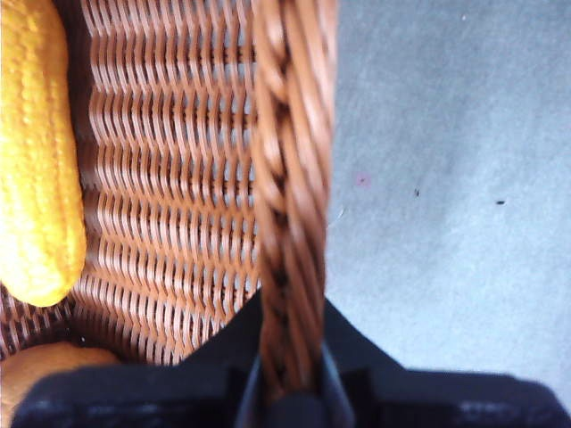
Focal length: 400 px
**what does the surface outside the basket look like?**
it's a flat, grayish-blue surface with a few small dark specks.

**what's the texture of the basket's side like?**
woven, with wavy brown strands

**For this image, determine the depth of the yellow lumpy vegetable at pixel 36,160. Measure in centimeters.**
18.7 cm

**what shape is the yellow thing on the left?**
it's long with a rounded end.

